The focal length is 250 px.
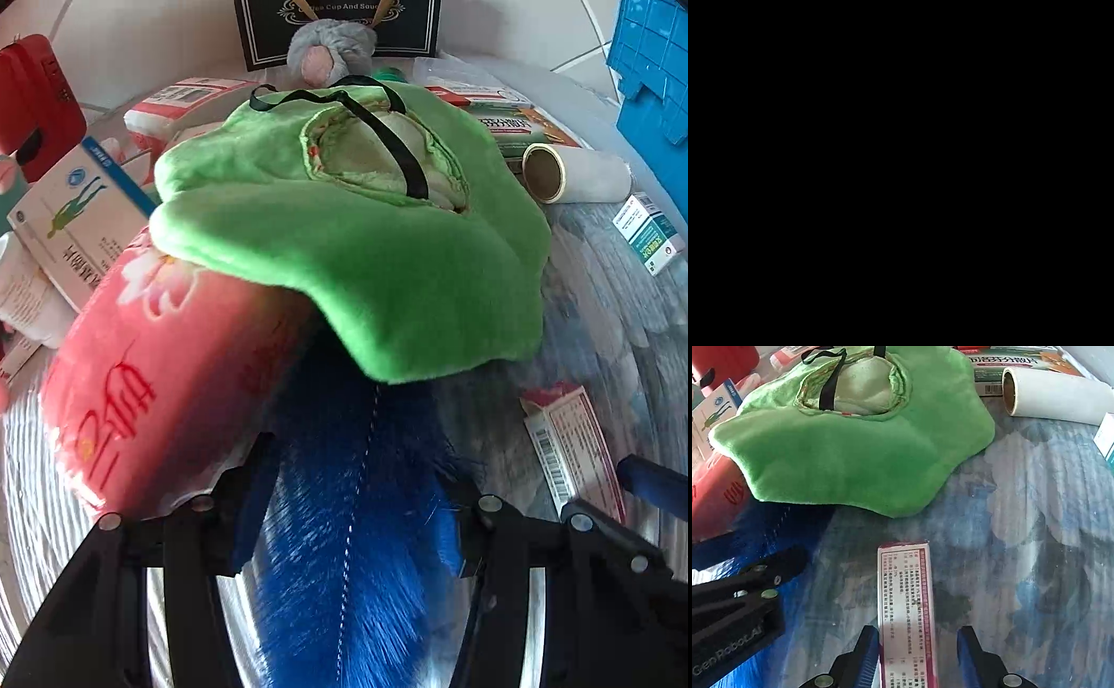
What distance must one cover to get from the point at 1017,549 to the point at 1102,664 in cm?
9.0

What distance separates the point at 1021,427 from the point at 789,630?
0.761ft

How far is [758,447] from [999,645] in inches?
5.93

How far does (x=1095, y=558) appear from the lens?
124 mm

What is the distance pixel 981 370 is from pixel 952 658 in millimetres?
243

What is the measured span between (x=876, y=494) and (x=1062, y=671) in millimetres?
145

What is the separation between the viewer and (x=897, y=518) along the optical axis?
163 mm

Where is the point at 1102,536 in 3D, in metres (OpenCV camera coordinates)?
(0.131, 0.006, 0.129)

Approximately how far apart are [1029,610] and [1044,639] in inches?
0.72

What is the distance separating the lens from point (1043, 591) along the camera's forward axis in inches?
4.79

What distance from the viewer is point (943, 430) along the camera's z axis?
0.525 ft

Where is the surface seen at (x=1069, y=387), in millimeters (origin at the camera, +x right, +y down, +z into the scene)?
(131, -116, 156)

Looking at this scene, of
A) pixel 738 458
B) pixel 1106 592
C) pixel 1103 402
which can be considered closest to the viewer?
pixel 738 458

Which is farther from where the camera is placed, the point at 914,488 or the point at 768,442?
the point at 914,488

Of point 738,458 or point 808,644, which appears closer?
point 738,458

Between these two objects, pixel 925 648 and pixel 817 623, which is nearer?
pixel 925 648

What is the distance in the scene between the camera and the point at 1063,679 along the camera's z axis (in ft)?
0.310

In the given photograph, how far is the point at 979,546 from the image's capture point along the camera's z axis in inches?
5.61

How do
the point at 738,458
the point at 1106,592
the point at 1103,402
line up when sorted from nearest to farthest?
the point at 738,458 → the point at 1106,592 → the point at 1103,402

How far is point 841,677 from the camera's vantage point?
0.236 feet

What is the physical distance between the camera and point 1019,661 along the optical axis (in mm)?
106

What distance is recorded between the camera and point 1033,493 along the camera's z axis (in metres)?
0.154

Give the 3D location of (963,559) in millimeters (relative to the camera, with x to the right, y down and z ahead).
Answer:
(35, 24, 141)
